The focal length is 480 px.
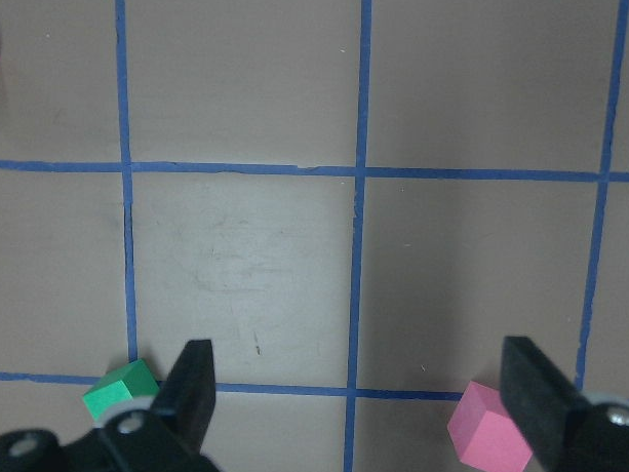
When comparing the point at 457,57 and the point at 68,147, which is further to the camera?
the point at 68,147

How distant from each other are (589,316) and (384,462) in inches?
10.63

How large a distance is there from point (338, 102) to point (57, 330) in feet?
1.271

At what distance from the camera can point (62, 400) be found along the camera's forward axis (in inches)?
21.36

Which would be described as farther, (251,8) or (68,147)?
(68,147)

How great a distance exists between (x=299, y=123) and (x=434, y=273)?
205 millimetres

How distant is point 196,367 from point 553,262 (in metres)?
0.451

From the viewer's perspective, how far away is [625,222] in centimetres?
47.4

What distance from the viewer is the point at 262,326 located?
0.514 metres

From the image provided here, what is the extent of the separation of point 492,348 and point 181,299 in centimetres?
33.3

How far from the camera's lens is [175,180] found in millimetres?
491

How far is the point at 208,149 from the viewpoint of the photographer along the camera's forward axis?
19.04 inches

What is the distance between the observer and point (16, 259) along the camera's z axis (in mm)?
516

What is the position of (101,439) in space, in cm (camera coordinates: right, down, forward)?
(-4.2, 4.0, 9.6)

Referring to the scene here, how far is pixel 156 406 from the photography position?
11.0 cm

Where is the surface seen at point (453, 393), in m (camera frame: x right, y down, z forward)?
(0.149, 0.169, 0.515)

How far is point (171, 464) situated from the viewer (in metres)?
0.082

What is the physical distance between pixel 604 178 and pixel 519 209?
8.7 cm

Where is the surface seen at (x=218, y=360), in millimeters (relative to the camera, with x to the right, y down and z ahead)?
(-105, 135, 524)

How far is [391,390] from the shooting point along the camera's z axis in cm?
51.9

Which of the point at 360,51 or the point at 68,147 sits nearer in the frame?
the point at 360,51
